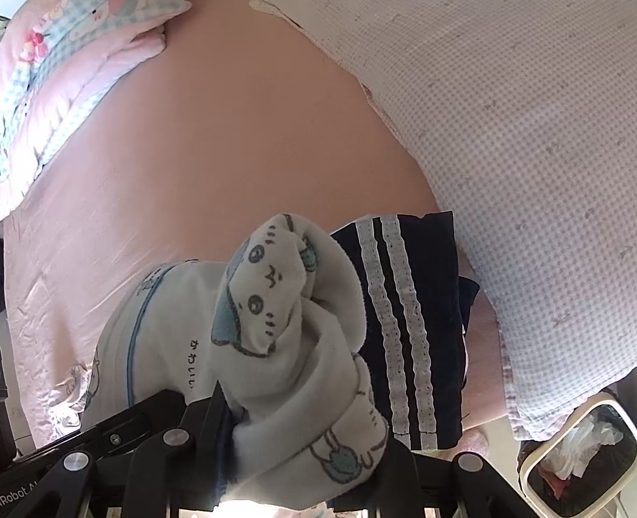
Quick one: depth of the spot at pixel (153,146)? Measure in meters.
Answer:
Close to 0.518 meters.
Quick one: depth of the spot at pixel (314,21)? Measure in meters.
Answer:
Close to 0.372 meters.
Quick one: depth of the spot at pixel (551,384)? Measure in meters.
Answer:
Close to 0.220 meters.
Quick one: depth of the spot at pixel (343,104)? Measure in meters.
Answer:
Close to 0.365 meters.
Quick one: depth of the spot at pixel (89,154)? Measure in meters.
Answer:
Close to 0.640 meters.
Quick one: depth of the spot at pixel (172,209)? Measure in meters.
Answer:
Close to 0.475 meters.
